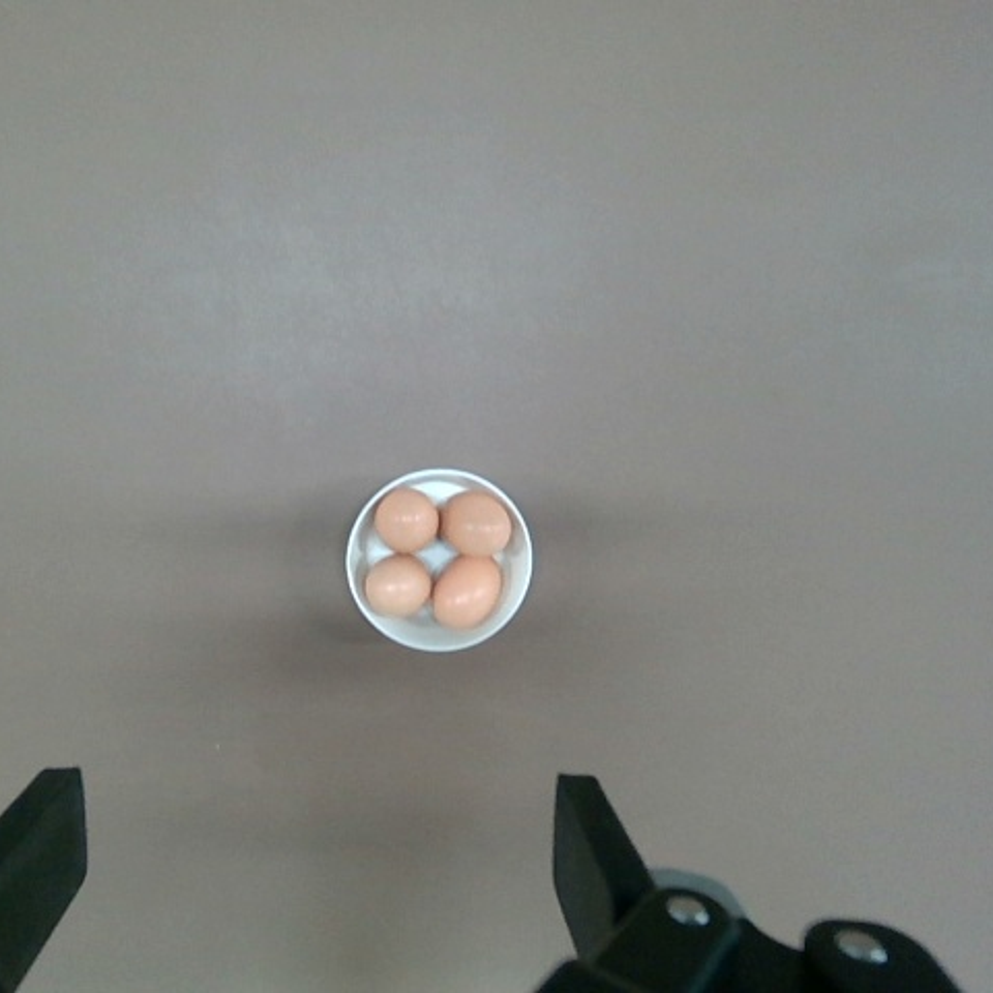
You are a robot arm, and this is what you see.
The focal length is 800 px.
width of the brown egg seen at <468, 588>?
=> around 4.3cm
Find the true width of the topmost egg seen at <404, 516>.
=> around 4.1cm
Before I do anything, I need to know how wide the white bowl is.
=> around 12.1cm
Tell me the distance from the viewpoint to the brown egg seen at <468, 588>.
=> around 51.7cm
